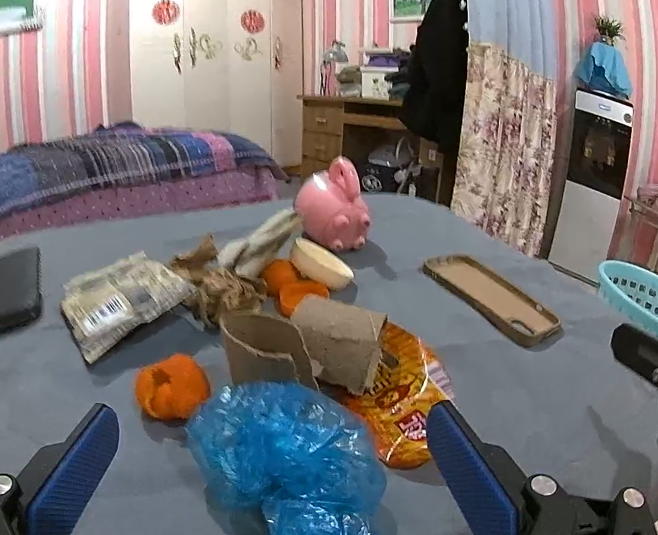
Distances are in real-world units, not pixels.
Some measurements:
From the spot at [256, 335] to the spot at [352, 459] it is 85mm.
Between the spot at [49, 438] and the spot at [354, 291], the more distant from the lens is the spot at [354, 291].
The scene depth at the spot at [256, 335] is 191mm.
The estimated distance from the spot at [354, 291] to the spot at [49, 438] is 267mm.
The spot at [98, 285] appears at a camera distance of 273mm.
The distance between the lens and the spot at [269, 147] is 3081mm.
